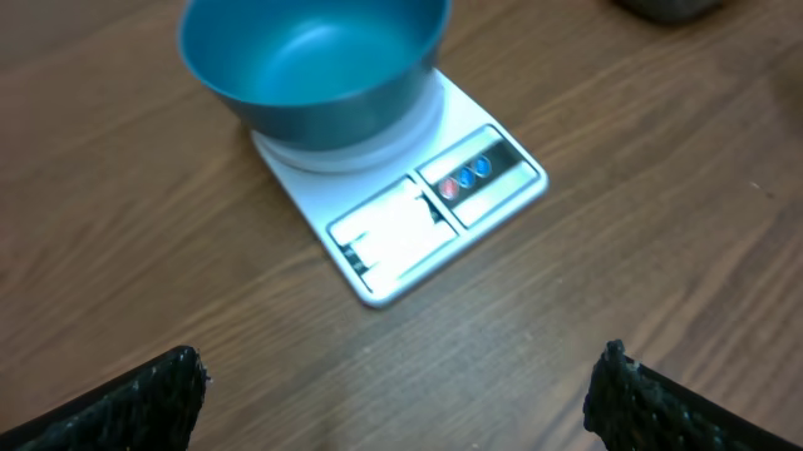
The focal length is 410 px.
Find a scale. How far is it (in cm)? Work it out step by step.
Pixel: (403, 196)
Opposite edges: (310, 224), (480, 107)
Apparent size = √((480 - 310)² + (224 - 107)²) = 206 px
True size ≈ 15.0 cm
Depth = focal length · true size / apparent size = 410 · 15.0 / 206 = 29.9 cm
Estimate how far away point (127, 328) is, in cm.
26.6
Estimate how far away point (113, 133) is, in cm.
35.3
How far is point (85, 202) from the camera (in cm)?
31.9
